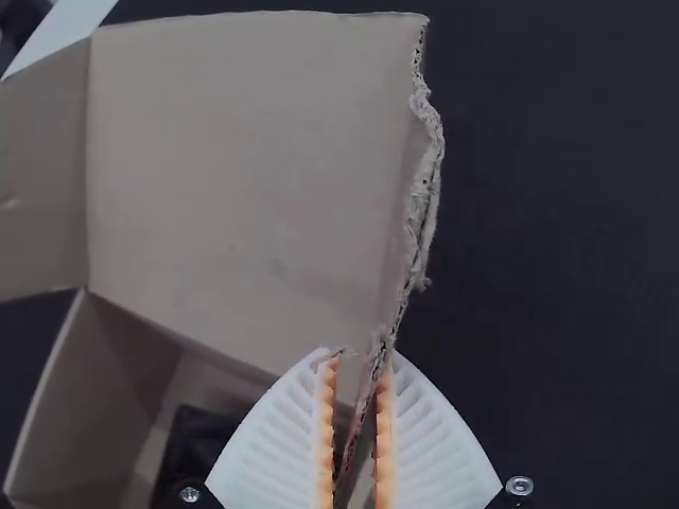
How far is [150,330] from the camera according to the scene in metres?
0.314

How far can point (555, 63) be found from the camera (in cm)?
34.1

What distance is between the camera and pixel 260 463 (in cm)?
10.8

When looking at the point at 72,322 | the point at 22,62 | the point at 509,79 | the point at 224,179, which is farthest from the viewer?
the point at 22,62

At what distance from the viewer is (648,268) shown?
0.263 m

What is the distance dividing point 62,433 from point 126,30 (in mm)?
205

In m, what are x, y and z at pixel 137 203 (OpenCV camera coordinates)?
(-0.088, -0.027, 0.229)

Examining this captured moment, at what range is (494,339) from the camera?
0.280 meters

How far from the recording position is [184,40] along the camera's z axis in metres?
0.195

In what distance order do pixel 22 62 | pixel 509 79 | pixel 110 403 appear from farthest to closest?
pixel 22 62, pixel 509 79, pixel 110 403

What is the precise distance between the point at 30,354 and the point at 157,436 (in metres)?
0.165

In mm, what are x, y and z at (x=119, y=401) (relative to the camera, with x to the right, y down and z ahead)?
(-130, 76, 302)

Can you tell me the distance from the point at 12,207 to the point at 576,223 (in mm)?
283

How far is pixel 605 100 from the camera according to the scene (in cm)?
31.5

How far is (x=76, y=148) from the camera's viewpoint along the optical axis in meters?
0.236

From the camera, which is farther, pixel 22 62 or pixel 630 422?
pixel 22 62

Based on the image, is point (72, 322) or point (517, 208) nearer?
point (72, 322)

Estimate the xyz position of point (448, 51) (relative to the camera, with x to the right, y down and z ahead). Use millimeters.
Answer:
(70, -151, 379)

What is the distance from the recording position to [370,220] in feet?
0.582

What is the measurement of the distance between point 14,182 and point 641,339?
0.999 ft

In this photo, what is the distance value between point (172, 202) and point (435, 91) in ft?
0.700

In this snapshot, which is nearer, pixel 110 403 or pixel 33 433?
pixel 33 433

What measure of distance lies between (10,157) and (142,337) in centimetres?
13.4
